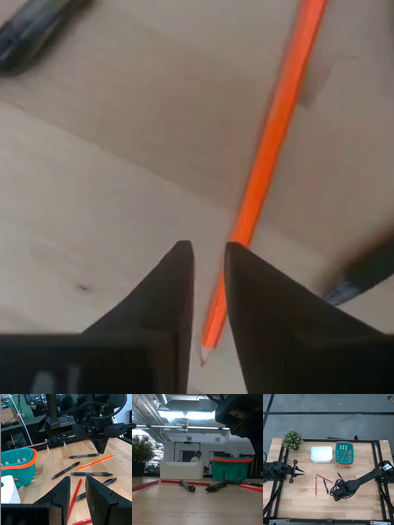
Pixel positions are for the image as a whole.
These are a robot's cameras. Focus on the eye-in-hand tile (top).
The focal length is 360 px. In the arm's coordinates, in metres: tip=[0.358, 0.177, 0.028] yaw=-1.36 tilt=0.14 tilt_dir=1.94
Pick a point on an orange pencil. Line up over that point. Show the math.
Orange pencil: pixel (264, 163)
Spot straight below the gripper: (218, 201)
Offset right in the picture ≈ 0.018 m
Offset up in the picture ≈ 0.017 m
Picture right, in the arm's axes = (cos(yaw), sin(yaw)) = (cos(-1.36), sin(-1.36)) = (0.209, -0.978)
Picture up, in the arm's axes = (-sin(yaw), cos(yaw)) = (0.978, 0.209)
Move = offset right * picture right + offset up * picture up = 0.018 * (0.209, -0.978) + 0.017 * (0.978, 0.209) = (0.020, -0.014) m
New position = tip + move = (0.358, 0.177) + (0.020, -0.014) = (0.378, 0.163) m
Distance to move = sqrt(0.020^2 + (-0.014)^2) = 0.024 m
Already lined up (within 0.02 m)? 0.024 >= 0.02, so no
